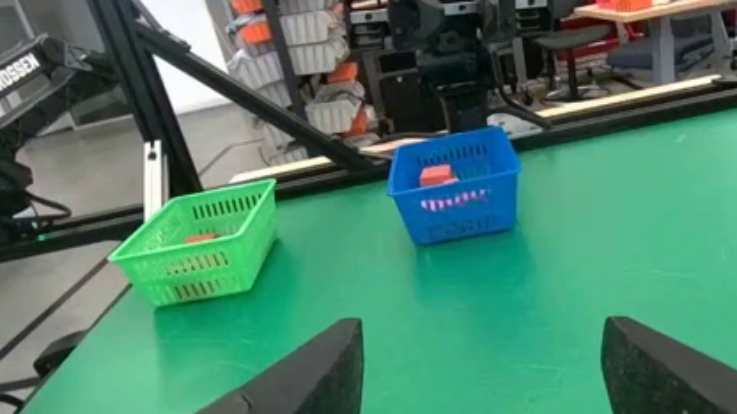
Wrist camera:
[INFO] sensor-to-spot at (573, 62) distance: 124.6 inches
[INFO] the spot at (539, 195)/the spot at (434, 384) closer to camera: the spot at (434, 384)
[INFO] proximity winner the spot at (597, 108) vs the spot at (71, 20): the spot at (597, 108)
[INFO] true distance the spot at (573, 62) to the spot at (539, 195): 114.4 inches
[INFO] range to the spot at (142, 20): 24.9 inches
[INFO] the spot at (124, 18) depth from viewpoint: 24.6 inches
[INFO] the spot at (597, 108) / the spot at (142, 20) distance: 21.0 inches
